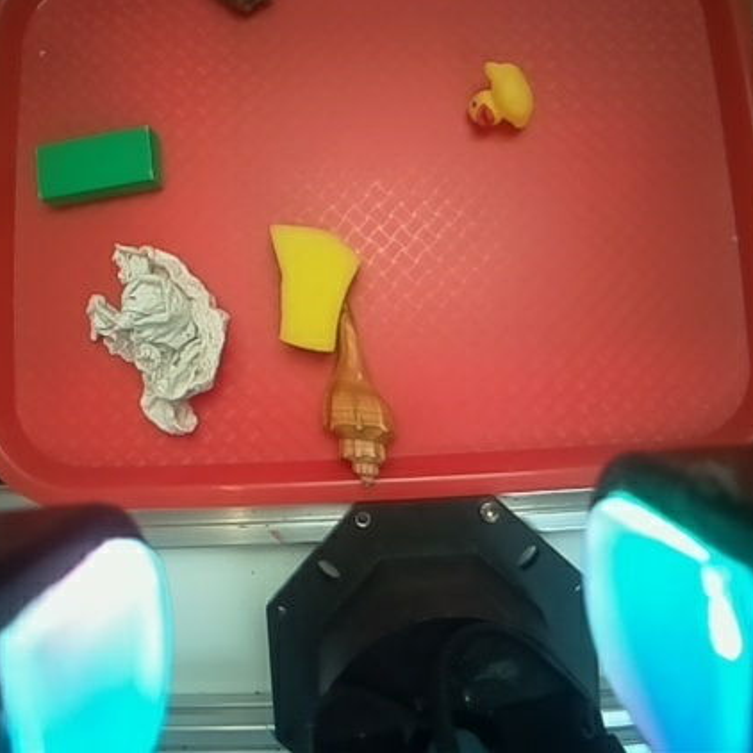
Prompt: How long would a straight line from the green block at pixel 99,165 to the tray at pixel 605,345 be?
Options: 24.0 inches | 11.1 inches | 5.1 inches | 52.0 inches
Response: 11.1 inches

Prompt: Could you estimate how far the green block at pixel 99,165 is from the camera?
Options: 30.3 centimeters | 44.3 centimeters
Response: 30.3 centimeters

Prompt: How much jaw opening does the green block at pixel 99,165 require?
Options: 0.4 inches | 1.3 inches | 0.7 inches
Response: 1.3 inches

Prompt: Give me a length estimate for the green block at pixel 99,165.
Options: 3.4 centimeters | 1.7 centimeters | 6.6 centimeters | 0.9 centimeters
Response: 6.6 centimeters

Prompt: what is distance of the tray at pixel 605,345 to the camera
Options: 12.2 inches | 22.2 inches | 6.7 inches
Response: 12.2 inches

